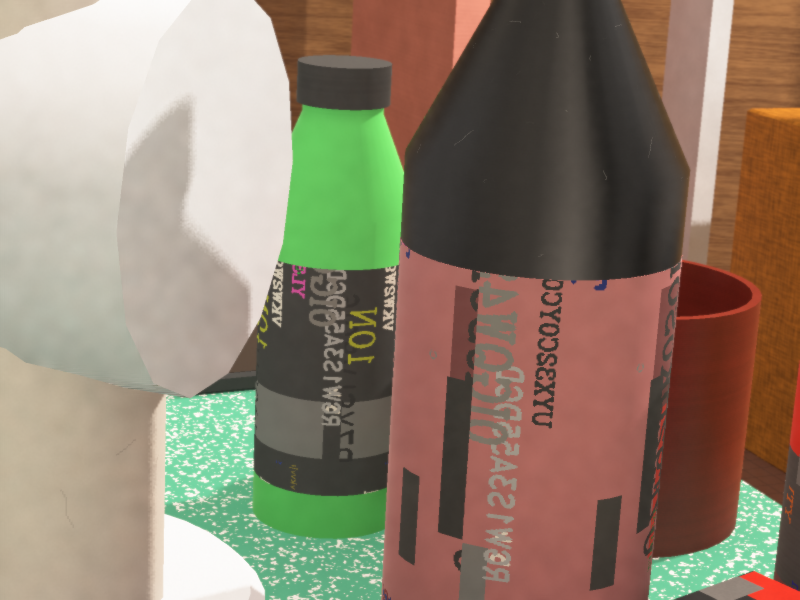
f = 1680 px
- Measure the point at (259,39) to the bottle at pixel (331,311), straight line. Measure in cm. Tell me briefly.
- 14.9 cm or so.
- Which one is deeper in the image, the bottle at pixel (331,311) or the point at (788,89)? Answer in a sentence.
- The point at (788,89), it's more distant.
- Which is nearest the camera out of the point at (259,39) and the point at (358,271)? Answer in a sentence.
- The point at (259,39) is closer to the camera.
- How far is the point at (794,580) from where the picture was taken in cm? Tell me briefly.
- Around 44.6 cm.
- What distance is the point at (117,428) from the camera at in cm? Tell me briefly.
- 39.0 cm, roughly.
- Need depth of the point at (125,548) from the camera. Measure in cm. Tell me briefly.
- Somewhere near 40.0 cm.
- how far away is the point at (131,479) from the camera in this shot
Measure in cm. Tell me briefly.
- 39.7 cm from the camera.
